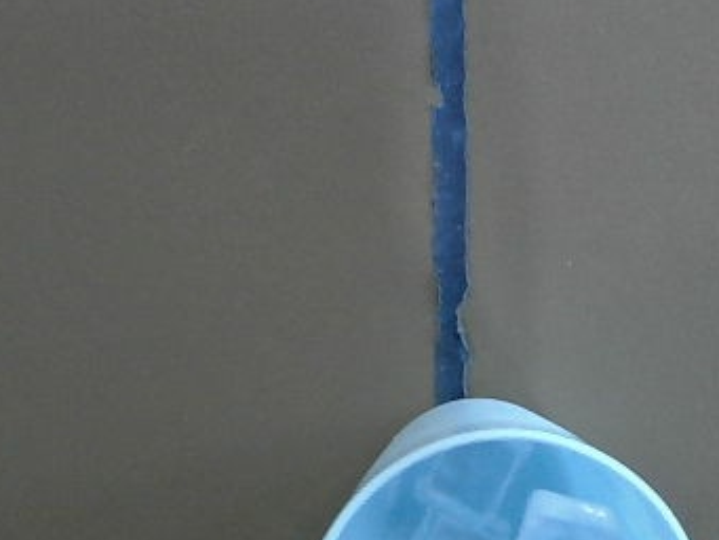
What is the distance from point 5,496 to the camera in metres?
0.275

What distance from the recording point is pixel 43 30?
10.46 inches

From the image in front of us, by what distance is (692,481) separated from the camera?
262 millimetres

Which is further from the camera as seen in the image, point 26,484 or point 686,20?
point 26,484

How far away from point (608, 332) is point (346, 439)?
7.6cm

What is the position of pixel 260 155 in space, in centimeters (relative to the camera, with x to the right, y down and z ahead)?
(-2.7, -3.1, 26.4)

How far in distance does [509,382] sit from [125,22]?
142mm

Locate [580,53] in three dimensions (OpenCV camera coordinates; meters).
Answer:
(0.059, -0.058, 0.256)

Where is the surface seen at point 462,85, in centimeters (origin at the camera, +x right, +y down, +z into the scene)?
(2.8, -5.0, 25.9)

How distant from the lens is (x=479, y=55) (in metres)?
0.258

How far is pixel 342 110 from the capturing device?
261mm

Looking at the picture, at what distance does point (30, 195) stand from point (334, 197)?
8.2 cm

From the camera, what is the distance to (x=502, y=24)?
25.7 centimetres

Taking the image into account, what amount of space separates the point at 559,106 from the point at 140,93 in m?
0.113

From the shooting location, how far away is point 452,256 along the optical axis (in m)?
0.262

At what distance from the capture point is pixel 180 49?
0.864 feet

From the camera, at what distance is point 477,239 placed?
0.858ft

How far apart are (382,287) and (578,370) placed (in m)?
0.057

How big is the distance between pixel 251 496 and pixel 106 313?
63 mm
